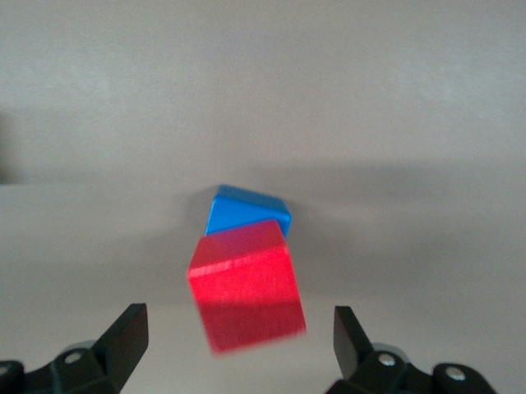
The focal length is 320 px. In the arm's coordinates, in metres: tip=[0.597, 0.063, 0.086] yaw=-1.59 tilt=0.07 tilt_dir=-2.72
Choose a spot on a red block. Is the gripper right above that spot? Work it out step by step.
Red block: at (240, 275)
Spot straight below the gripper: (244, 313)
Error right in the image ≈ -0.002 m
Error up in the image ≈ 0.028 m
Image right, in the arm's axes = (cos(yaw), sin(yaw)) = (cos(-1.59), sin(-1.59)) = (-0.019, -1.000)
Image up, in the arm's axes = (-sin(yaw), cos(yaw)) = (1.000, -0.019)
Move = error right × image right + error up × image up = -0.002 × (-0.019, -1.000) + 0.028 × (1.000, -0.019) = (0.028, 0.001) m
Target = tip + move = (0.597, 0.063) + (0.028, 0.001) = (0.625, 0.064) m
Distance to move = √(0.028² + 0.001²) = 0.028 m
Lined up (within 0.02 m)? 0.028 ≥ 0.02, so no
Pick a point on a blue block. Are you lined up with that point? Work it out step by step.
Blue block: at (236, 207)
Spot straight below the gripper: (244, 313)
Error right in the image ≈ -0.005 m
Error up in the image ≈ 0.048 m
Image right, in the arm's axes = (cos(yaw), sin(yaw)) = (cos(-1.59), sin(-1.59)) = (-0.019, -1.000)
Image up, in the arm's axes = (-sin(yaw), cos(yaw)) = (1.000, -0.019)
Move = error right × image right + error up × image up = -0.005 × (-0.019, -1.000) + 0.048 × (1.000, -0.019) = (0.048, 0.004) m
Target = tip + move = (0.597, 0.063) + (0.048, 0.004) = (0.645, 0.067) m
Distance to move = √(0.048² + 0.004²) = 0.048 m
Lined up (within 0.02 m)? 0.048 ≥ 0.02, so no
